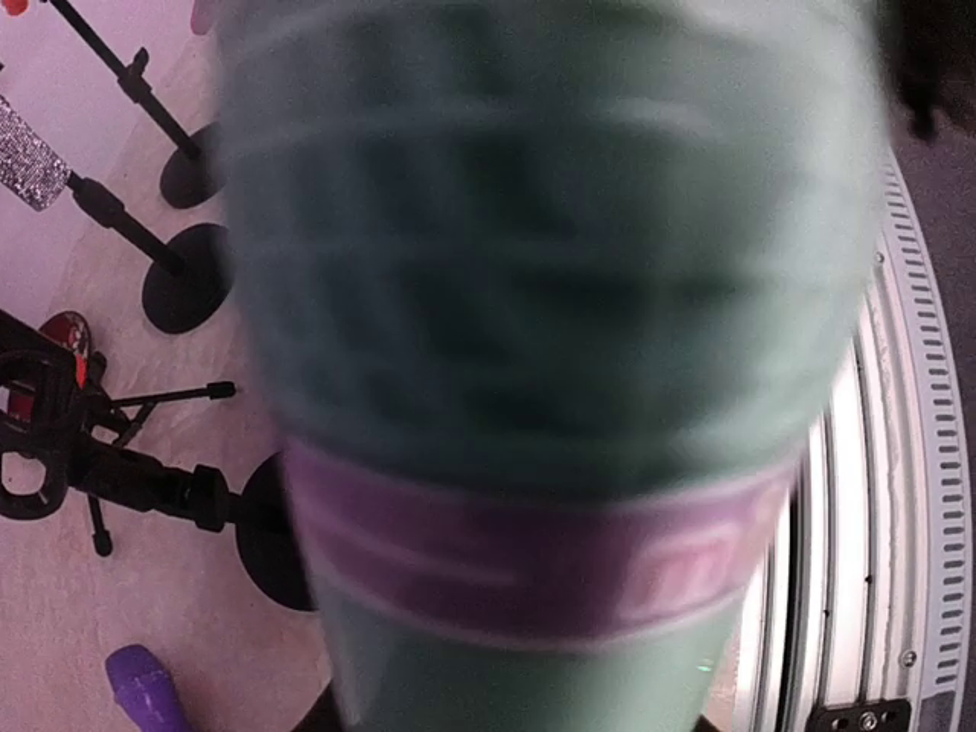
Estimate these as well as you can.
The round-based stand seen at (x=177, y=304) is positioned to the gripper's left.
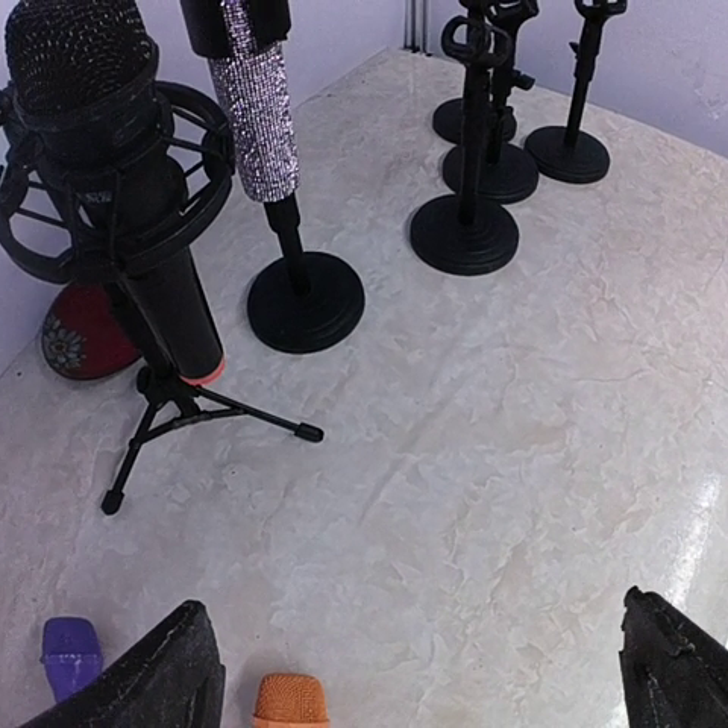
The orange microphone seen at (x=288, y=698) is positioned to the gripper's left.
